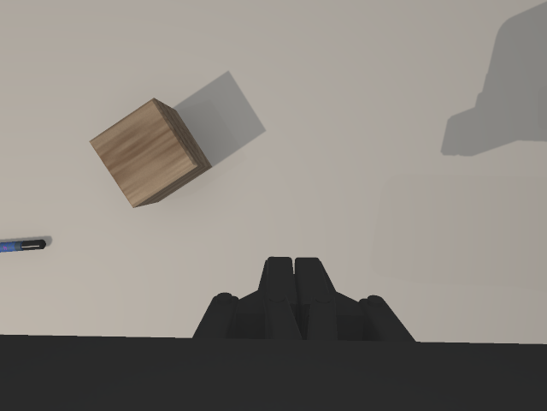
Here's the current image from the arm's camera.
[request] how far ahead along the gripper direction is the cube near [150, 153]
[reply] 8.4 cm.
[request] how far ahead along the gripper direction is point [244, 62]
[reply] 13.9 cm.
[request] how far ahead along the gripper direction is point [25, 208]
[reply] 12.7 cm.
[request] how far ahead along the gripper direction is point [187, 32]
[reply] 14.4 cm.
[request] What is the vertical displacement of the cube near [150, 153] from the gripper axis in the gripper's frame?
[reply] 3.8 cm up.
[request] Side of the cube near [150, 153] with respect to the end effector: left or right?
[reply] Left.
